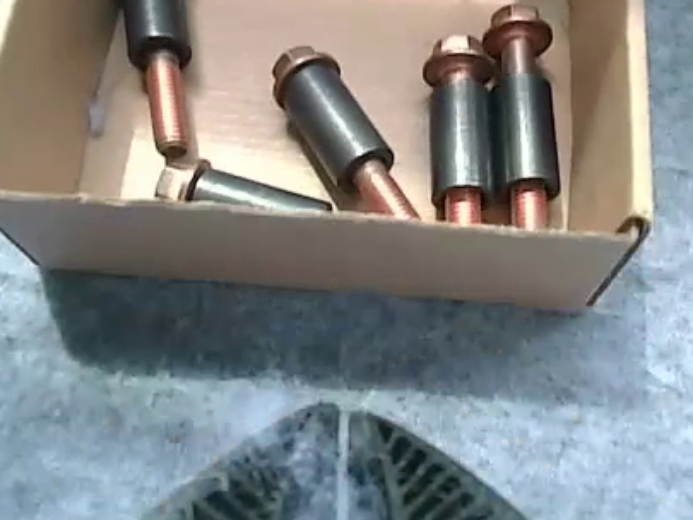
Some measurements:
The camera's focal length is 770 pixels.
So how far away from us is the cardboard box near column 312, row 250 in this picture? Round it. 18 cm.
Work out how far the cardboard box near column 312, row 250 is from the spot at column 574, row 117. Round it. 10 cm.
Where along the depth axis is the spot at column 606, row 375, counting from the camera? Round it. 20 cm.
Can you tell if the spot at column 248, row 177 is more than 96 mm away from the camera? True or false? True.
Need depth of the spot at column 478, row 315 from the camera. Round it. 21 cm.
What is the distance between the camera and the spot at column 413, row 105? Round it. 23 cm.
